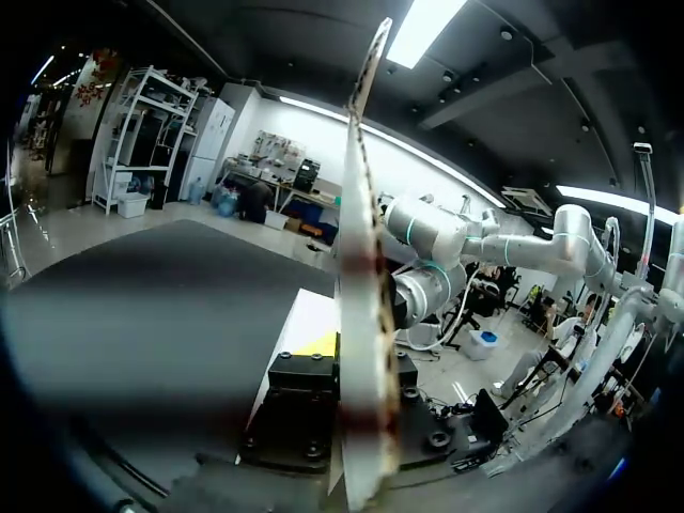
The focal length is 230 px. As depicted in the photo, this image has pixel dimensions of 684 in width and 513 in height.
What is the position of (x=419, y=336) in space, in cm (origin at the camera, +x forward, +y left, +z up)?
(176.0, -64.7, -73.1)

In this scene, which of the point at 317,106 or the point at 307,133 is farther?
the point at 307,133

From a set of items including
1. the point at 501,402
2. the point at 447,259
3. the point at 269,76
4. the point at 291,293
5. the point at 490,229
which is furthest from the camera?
the point at 269,76

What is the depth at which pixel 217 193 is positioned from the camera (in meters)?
3.413

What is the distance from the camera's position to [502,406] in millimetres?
950

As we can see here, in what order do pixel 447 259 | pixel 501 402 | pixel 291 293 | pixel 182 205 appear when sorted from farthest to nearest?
pixel 182 205 → pixel 501 402 → pixel 291 293 → pixel 447 259

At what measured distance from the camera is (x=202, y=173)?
133.78 inches

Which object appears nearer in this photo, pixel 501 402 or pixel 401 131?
pixel 501 402

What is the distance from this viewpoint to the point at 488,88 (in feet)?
5.616

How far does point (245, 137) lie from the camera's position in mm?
4303

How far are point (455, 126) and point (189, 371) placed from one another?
4968 millimetres

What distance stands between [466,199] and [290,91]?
4070 millimetres

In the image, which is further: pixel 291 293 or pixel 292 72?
pixel 292 72

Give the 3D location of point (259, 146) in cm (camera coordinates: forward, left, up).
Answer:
(439.2, 188.0, 230.9)

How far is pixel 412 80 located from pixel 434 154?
1.821 m

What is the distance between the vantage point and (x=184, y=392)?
16.6 cm

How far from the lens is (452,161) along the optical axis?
430.6cm

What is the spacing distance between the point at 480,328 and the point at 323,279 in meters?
3.545

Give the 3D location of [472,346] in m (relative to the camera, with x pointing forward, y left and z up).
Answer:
(2.006, -1.404, -1.046)

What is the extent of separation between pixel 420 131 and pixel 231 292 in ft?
16.019

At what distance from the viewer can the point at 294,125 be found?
4.341m

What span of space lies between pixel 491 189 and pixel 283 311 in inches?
224.93

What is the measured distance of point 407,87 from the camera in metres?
3.053
